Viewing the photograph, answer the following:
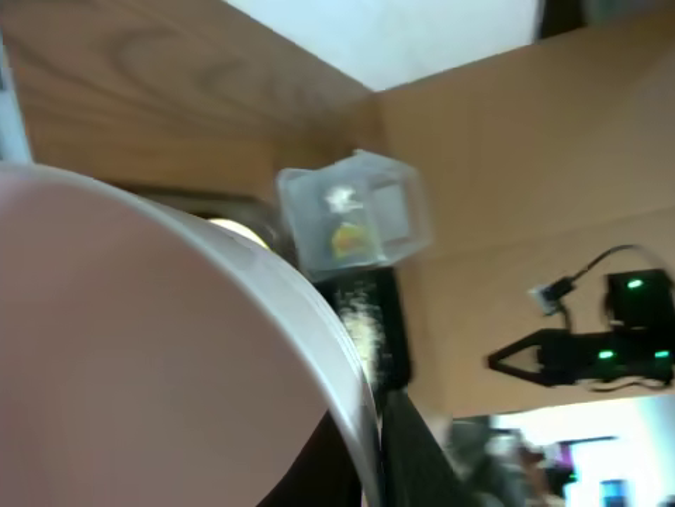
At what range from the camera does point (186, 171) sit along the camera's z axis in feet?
1.294

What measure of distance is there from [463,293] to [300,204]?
2.075ft

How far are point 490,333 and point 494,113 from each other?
1.635ft

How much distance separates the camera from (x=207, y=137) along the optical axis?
431 mm

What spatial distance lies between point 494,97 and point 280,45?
1.825 feet

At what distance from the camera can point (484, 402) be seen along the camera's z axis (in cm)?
107.1

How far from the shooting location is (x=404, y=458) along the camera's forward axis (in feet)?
0.213

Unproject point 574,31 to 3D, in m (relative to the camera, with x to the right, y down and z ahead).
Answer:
(0.493, -0.461, 0.914)

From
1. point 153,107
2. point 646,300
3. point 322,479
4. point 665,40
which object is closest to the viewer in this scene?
point 322,479

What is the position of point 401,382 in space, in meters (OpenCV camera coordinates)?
(0.106, 0.211, 0.744)

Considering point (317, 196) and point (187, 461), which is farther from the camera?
point (317, 196)

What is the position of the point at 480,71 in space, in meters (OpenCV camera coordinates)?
(0.315, -0.401, 0.986)

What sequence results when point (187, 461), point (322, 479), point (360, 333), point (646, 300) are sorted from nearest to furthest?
point (322, 479) → point (187, 461) → point (646, 300) → point (360, 333)

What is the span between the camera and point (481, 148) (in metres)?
1.003

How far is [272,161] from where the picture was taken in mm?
535

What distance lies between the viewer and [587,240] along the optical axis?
0.953 m

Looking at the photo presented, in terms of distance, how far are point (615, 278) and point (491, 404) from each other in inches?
25.20

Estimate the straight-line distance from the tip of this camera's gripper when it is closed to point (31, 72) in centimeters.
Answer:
30.2

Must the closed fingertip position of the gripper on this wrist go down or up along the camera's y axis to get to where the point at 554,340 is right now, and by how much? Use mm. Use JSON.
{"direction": "down", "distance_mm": 69}

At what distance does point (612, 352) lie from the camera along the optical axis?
50.7 cm

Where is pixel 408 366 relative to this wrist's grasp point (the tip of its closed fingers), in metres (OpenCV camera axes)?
(0.114, 0.155, 0.660)

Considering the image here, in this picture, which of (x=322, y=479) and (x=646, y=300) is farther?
(x=646, y=300)

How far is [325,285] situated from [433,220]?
0.553 metres

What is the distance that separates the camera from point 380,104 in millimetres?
1063

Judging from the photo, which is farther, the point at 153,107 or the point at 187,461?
the point at 153,107

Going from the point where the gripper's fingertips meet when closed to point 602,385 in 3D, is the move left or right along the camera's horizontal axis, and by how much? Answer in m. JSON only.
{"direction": "right", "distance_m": 0.307}

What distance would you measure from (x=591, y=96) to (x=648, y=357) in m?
0.638
